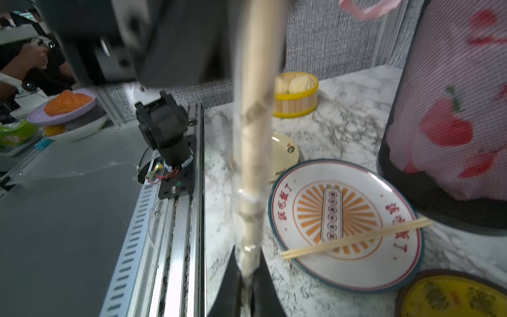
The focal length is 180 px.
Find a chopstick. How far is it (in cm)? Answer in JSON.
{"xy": [412, 225], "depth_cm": 23.0}
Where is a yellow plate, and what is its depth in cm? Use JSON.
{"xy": [444, 293], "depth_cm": 19.2}
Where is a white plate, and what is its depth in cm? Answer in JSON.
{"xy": [88, 129], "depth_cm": 60.0}
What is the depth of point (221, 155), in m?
0.44
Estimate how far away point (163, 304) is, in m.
0.23
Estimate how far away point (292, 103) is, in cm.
48.6
